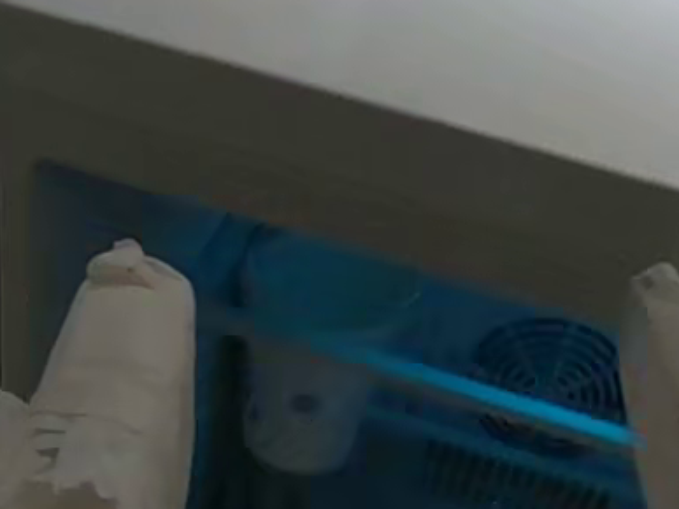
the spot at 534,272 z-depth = 0.258 m.
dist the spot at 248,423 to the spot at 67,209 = 0.210 m.
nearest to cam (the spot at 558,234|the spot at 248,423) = The spot at 558,234.
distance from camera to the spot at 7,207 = 0.298 m.
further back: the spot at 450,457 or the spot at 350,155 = The spot at 450,457.
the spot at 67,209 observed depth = 0.313 m.
